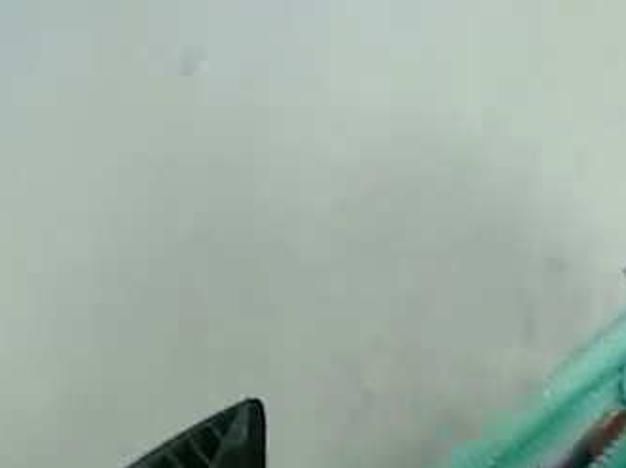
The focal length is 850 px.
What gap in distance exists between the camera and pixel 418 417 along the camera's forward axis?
332mm

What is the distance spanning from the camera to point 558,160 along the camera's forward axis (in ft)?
1.134

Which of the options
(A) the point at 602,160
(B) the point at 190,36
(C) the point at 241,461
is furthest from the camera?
(B) the point at 190,36

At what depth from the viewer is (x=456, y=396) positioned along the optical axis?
1.081 ft

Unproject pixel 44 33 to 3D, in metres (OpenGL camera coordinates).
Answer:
(-0.141, 0.105, -0.459)

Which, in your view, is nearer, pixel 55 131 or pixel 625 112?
pixel 625 112

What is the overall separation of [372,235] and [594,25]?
0.411ft

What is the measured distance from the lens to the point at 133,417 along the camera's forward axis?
1.221ft

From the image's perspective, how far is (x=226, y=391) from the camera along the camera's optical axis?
362 millimetres

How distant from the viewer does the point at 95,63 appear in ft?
1.449

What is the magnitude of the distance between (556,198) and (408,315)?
75mm

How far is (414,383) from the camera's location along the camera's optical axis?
33.6cm

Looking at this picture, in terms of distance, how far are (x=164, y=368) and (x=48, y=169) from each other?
0.126 meters

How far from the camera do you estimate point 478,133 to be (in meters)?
0.361

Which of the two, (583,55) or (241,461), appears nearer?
(241,461)

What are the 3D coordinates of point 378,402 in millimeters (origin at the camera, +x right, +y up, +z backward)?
(26, -68, -339)

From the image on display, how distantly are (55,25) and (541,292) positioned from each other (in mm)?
289

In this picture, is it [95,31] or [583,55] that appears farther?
[95,31]

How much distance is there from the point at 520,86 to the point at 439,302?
0.098 meters

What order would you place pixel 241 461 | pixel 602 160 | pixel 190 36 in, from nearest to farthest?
pixel 241 461 < pixel 602 160 < pixel 190 36

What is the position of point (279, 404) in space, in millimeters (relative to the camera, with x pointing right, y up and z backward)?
(-14, -71, -352)

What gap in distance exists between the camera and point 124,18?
445 mm

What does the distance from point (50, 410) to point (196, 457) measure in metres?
0.293
